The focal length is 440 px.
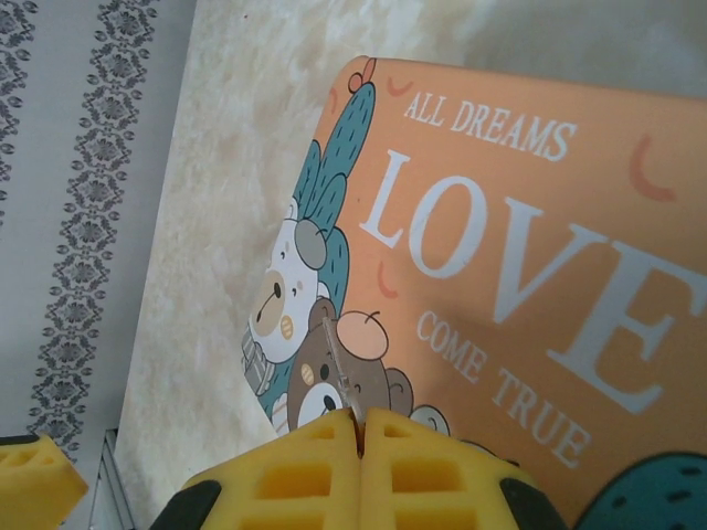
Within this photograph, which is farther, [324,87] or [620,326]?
[324,87]

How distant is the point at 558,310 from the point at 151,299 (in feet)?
1.88

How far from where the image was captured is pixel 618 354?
7.2 centimetres

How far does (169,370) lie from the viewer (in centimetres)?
47.7

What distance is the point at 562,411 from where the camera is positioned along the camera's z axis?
0.08 m

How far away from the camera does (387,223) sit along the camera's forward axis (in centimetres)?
12.2

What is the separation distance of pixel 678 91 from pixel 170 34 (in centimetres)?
69.1

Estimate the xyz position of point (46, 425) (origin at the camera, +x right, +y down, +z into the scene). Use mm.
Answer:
(-446, 227, 625)

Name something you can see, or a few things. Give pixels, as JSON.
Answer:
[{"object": "thin silver key", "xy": [339, 370]}]

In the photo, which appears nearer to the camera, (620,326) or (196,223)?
(620,326)

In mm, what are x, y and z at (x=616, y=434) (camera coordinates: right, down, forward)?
(44, 27, 71)

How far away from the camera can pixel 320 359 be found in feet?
0.45

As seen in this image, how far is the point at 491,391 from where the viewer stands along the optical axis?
9.0 centimetres

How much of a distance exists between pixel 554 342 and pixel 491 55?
0.513 feet

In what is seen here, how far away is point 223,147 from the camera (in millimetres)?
435

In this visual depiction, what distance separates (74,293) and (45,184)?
6.06 inches

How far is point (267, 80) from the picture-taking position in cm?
37.2

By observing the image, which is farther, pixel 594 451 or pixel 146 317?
pixel 146 317
